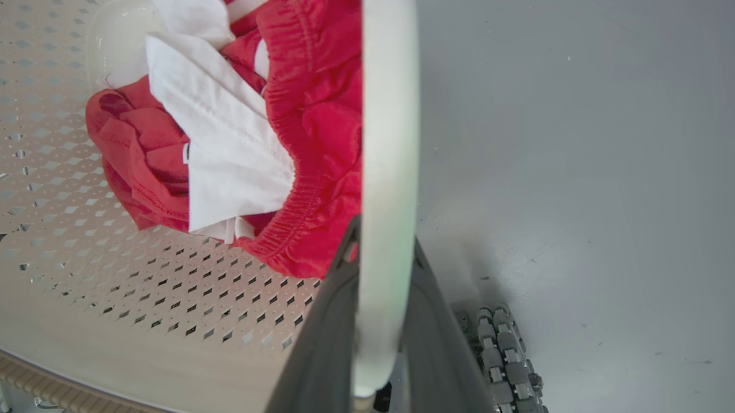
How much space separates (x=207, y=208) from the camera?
180 millimetres

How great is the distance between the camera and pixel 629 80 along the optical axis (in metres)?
0.32

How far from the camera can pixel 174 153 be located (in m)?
0.19

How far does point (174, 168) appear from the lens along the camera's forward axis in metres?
0.19

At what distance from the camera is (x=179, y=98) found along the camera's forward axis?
0.17 m

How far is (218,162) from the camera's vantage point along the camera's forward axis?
176 millimetres

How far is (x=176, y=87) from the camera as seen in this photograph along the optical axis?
0.17 m

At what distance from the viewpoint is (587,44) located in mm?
316
